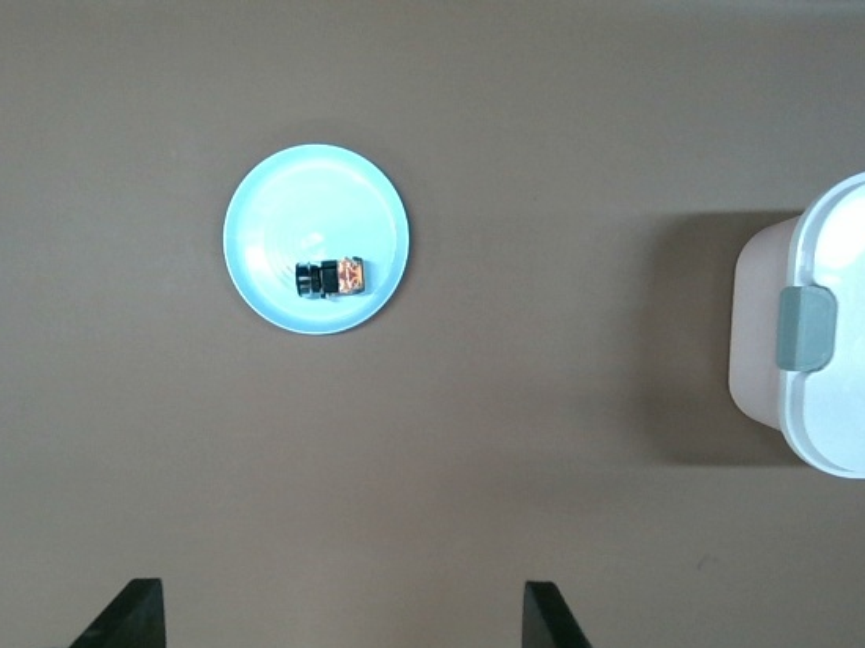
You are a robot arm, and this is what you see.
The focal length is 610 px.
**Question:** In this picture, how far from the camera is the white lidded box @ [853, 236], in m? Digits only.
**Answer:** 0.454

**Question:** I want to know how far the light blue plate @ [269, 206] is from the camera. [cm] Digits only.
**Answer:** 61.2

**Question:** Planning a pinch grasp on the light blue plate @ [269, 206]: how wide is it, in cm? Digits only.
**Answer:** 18.5

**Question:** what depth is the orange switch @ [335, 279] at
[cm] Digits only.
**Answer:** 59.8

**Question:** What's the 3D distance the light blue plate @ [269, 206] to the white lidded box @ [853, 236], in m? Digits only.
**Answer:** 0.498

